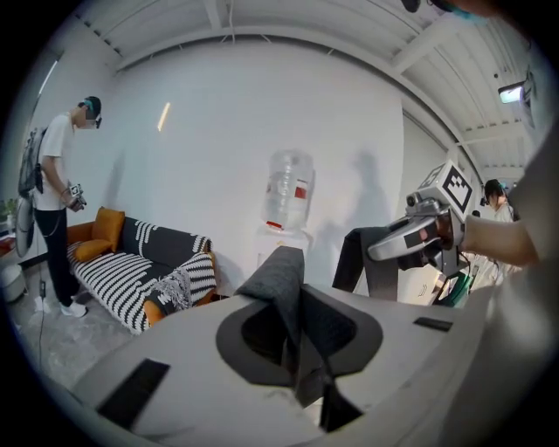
[request] Is the spot at pixel (303, 207) less than 100 cm out from the lens? Return a boolean.
[reply] True
[request] the depth at the spot at pixel (385, 147), in cm? Just the number.
[reply] 94.8
[request] Let me know the depth of the spot at pixel (275, 142). Use cm. Just the number.
[reply] 86.9
[request] Checking: how far is the spot at pixel (377, 278) from my camera right now, in cm? Just the number.
[reply] 15.5
[request] Which one is more in the foreground, the spot at pixel (389, 208) or the spot at pixel (333, 107)?
[reply] spot at pixel (333, 107)
[request] Let me know whether the spot at pixel (324, 220) is farther from the camera than 200 cm. Return a boolean.
[reply] False
